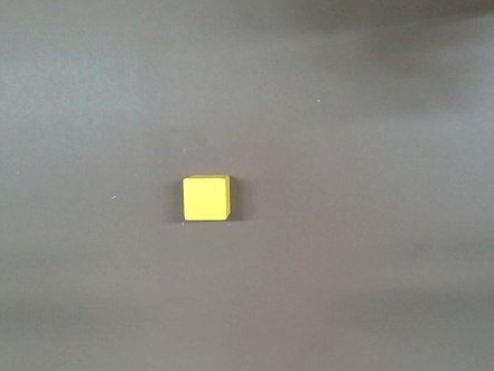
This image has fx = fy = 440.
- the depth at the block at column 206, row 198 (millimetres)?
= 505
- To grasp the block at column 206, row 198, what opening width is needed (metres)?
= 0.056
